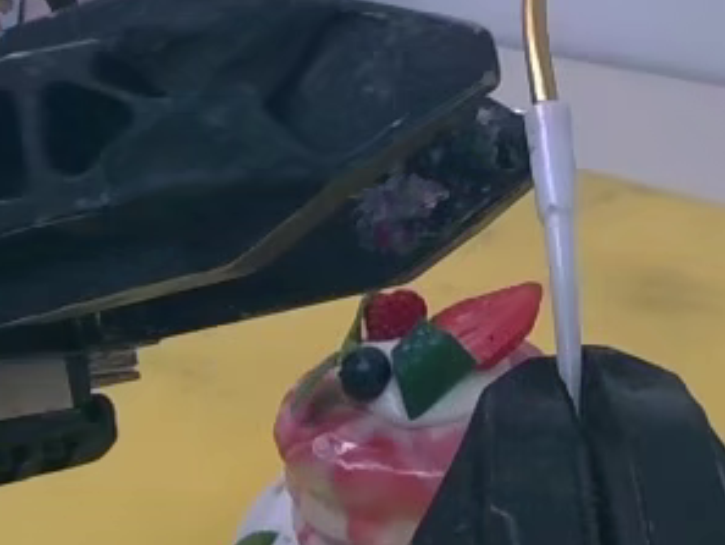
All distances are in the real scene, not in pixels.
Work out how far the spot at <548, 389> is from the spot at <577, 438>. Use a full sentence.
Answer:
The 3D distance between the spot at <548, 389> and the spot at <577, 438> comes to 8 mm.
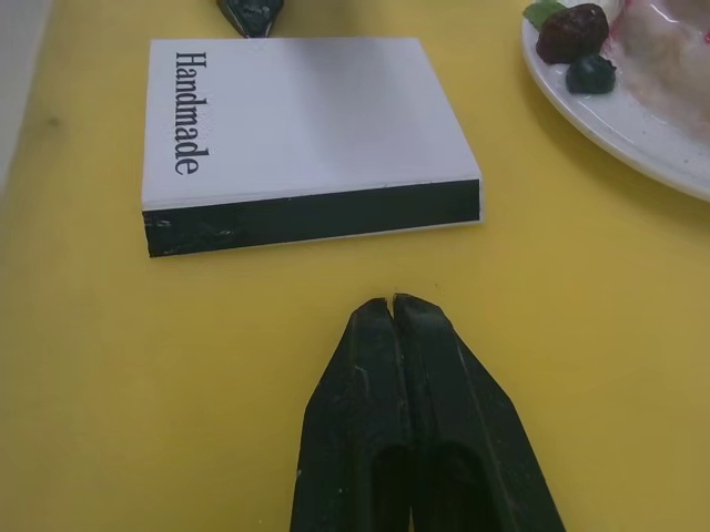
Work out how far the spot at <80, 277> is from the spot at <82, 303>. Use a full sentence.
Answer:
The 3D distance between the spot at <80, 277> and the spot at <82, 303> comes to 7 mm.
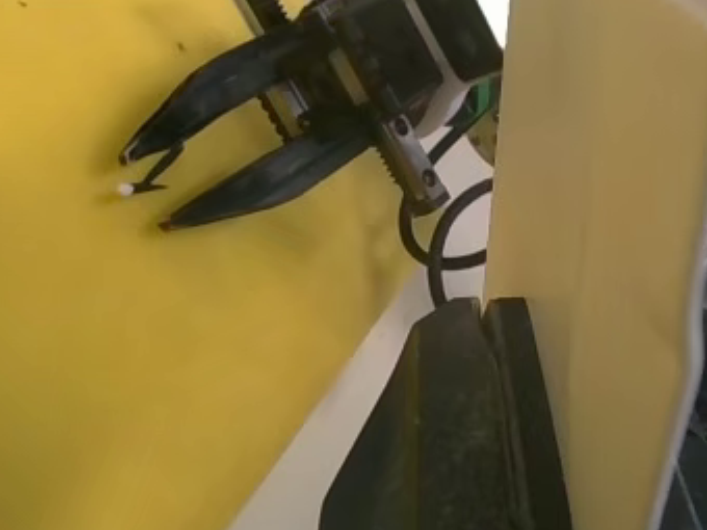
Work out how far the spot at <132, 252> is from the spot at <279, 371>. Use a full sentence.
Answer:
The 3D distance between the spot at <132, 252> and the spot at <279, 371> comes to 60 mm.
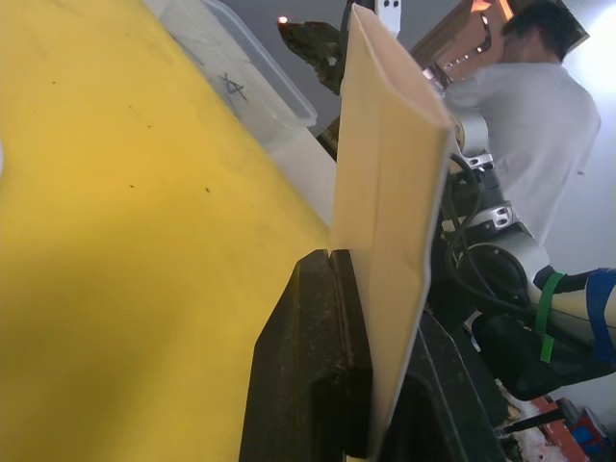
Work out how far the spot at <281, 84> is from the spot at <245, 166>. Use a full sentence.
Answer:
The 3D distance between the spot at <281, 84> and the spot at <245, 166> comes to 199 mm.
